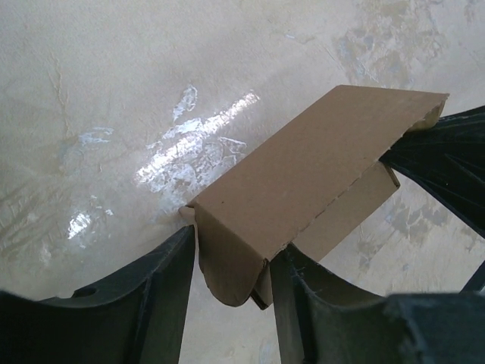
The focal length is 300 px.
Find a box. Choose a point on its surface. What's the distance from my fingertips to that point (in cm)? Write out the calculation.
Where the fingertips would meet: at (231, 233), depth ≈ 14.8 cm
Box: at (305, 189), depth ≈ 12.4 cm
Forward = object depth - fingertip depth = 12.4 - 14.8 = -2.4 cm
Right of the fingertips ≈ 3.3 cm
Down from the fingertips ≈ -2.2 cm
Straight-line distance = √(forward² + right² + down²) = √((-2.4)² + 3.3² + (-2.2)²) = 4.6 cm
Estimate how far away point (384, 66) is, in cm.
30.3
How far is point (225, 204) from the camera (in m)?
0.133
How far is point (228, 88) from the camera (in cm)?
25.3
